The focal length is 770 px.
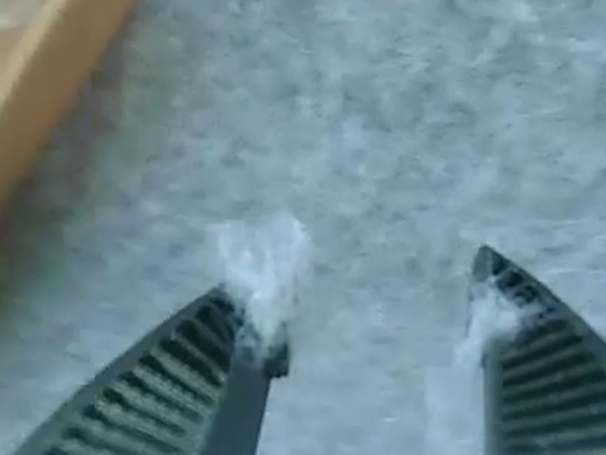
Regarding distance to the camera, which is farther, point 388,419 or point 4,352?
point 4,352

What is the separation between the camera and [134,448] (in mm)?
94

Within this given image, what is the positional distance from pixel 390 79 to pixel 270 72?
3.8 centimetres

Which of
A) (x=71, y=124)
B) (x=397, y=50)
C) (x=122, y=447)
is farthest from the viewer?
(x=71, y=124)

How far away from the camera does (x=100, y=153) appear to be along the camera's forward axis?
0.844 feet

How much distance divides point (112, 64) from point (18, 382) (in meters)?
0.113

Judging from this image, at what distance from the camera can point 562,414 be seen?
3.73 inches

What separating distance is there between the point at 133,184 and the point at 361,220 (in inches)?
3.03

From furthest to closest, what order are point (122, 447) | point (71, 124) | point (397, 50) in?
1. point (71, 124)
2. point (397, 50)
3. point (122, 447)

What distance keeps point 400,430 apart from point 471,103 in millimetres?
101

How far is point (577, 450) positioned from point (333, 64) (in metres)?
0.166

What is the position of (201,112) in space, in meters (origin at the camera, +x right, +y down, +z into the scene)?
(-0.033, -0.037, 0.248)

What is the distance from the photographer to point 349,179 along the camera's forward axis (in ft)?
0.779

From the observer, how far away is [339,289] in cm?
24.2

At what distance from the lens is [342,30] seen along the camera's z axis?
23.4cm

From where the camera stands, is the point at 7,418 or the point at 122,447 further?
the point at 7,418

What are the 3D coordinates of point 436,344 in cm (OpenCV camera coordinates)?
(4.0, 3.5, 23.6)

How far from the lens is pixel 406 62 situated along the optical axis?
230mm

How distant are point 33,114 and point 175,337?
14.6 cm

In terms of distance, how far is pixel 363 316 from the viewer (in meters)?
0.241

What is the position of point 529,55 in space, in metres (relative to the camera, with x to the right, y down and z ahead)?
(0.066, -0.050, 0.221)

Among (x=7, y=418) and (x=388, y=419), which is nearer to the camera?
(x=388, y=419)

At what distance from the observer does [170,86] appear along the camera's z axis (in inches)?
9.81
